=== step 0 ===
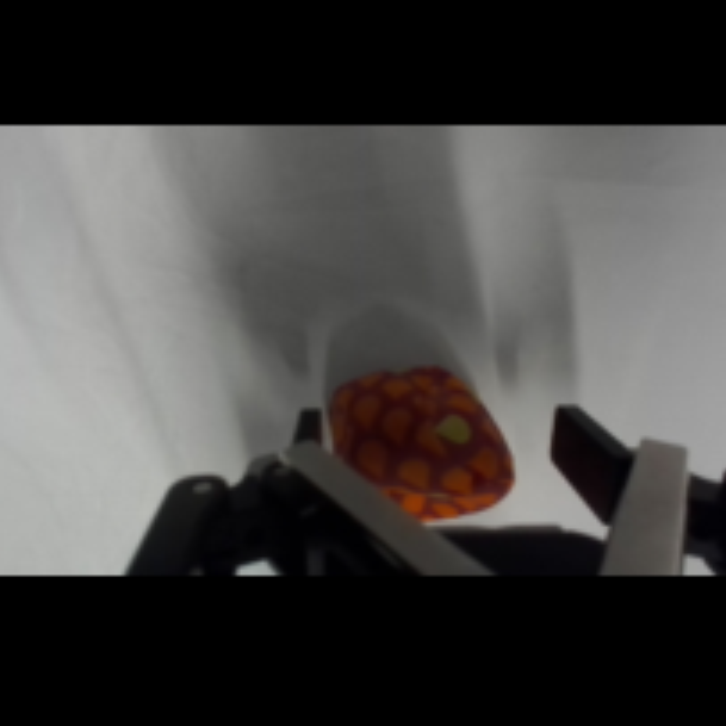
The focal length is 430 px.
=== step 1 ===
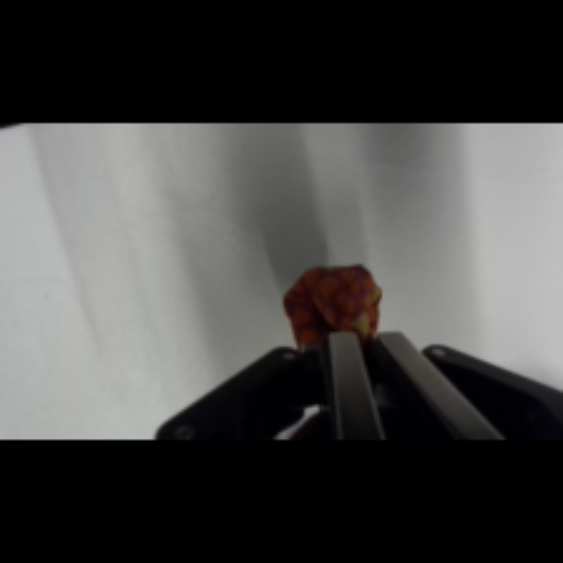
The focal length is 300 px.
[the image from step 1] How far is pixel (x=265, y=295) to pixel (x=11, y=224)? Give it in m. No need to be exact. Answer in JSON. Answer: {"result_m": 0.21}
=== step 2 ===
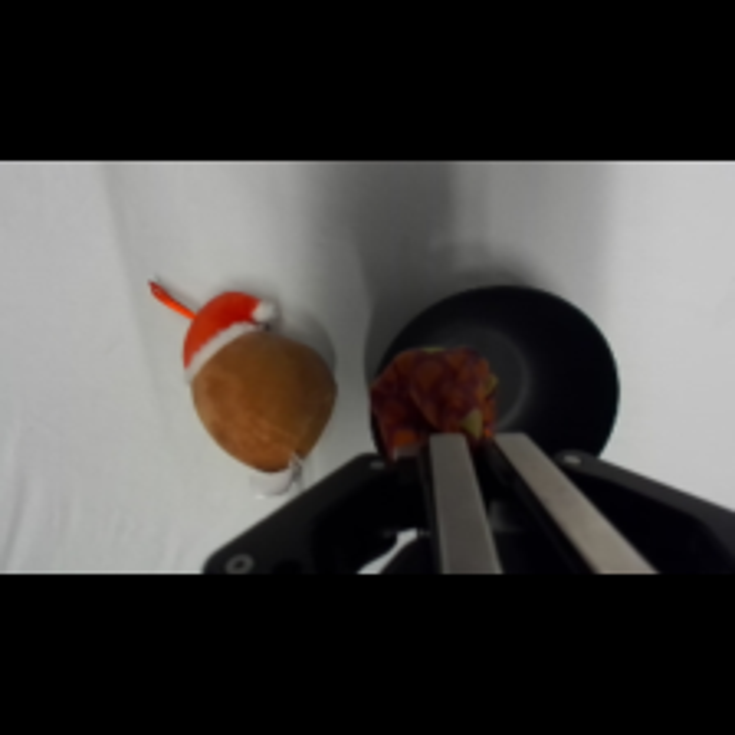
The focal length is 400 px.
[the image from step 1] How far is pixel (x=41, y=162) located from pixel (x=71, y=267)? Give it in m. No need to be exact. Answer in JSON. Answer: {"result_m": 0.08}
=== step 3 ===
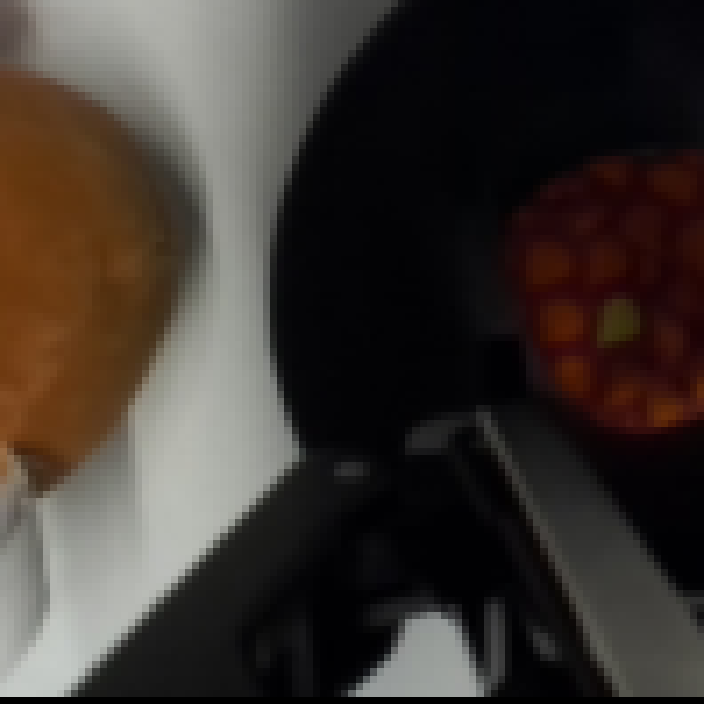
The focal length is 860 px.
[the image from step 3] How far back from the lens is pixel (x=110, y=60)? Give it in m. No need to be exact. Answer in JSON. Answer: {"result_m": 0.22}
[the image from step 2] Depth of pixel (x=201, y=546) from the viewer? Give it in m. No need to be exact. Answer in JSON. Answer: {"result_m": 0.37}
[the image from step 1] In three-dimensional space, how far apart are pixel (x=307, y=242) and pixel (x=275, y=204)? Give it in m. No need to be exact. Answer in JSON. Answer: {"result_m": 0.04}
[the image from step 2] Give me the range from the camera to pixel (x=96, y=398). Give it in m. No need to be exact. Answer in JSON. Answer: {"result_m": 0.33}
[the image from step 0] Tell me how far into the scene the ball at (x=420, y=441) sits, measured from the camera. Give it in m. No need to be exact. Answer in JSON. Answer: {"result_m": 0.14}
